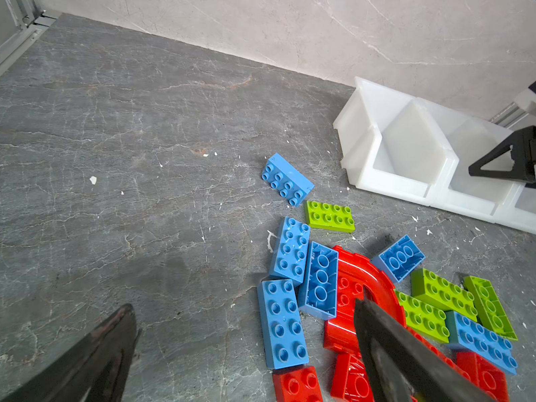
<question>which way does the lime green studded plastic brick at column 433, row 289 need to move to get to the blue brick at column 285, row 179? left or right?</question>
<answer>Left</answer>
<question>The direction from the blue brick at column 285, row 179 to the lime green studded plastic brick at column 433, row 289 in the image: down or up?</question>
<answer>Down</answer>
